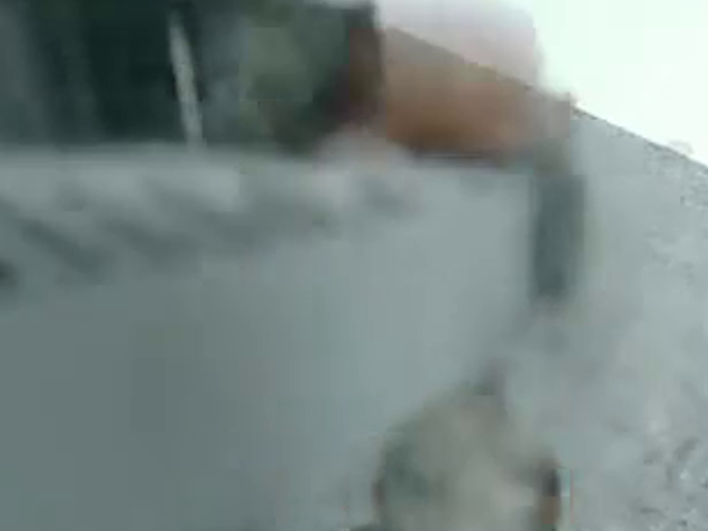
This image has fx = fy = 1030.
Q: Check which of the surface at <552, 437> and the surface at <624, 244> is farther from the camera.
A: The surface at <624, 244> is more distant.
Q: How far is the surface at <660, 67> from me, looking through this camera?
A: The surface at <660, 67> sits about 0.467 metres away.
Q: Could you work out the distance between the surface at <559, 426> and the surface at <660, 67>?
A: 0.223 metres
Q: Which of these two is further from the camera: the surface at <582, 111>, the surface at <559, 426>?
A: That's the surface at <582, 111>.
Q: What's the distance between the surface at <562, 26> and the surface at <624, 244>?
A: The distance is about 0.135 metres.
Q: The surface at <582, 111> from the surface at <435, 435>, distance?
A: approx 0.413 metres
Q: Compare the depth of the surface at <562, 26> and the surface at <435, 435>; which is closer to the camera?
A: The surface at <435, 435>, I think.
